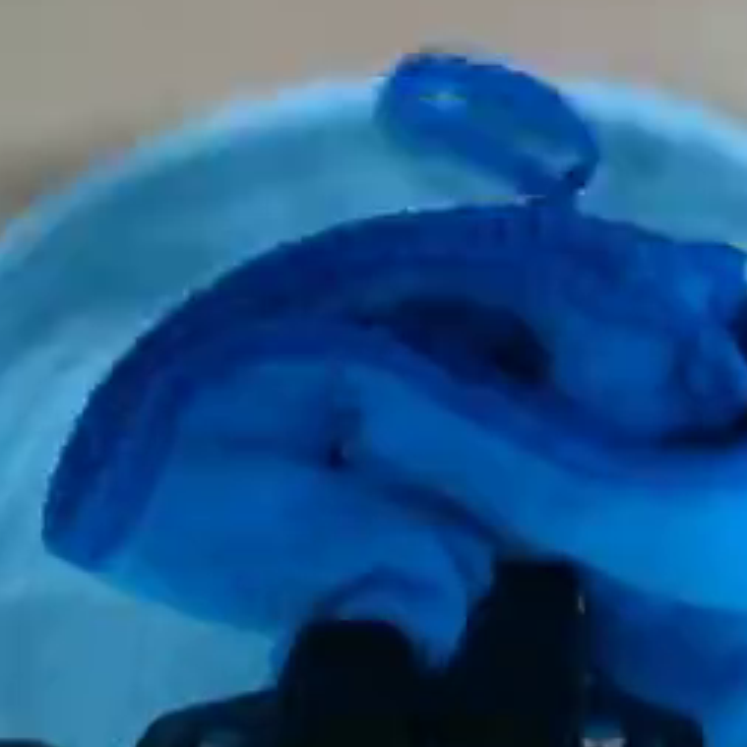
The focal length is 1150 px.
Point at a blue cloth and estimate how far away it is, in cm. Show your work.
Pixel: (411, 397)
Opposite edges: (416, 639), (571, 109)
Span in pixels = sqrt((571 - 416)^2 + (639 - 109)^2) = 552 px
Real span ≈ 7.2 cm
Distance from the camera = focal length * real span / span in pixels = 1150 * 7.2 / 552 = 15.0 cm
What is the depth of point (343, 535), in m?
0.137
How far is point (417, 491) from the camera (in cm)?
14.0
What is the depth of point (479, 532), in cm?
14.0
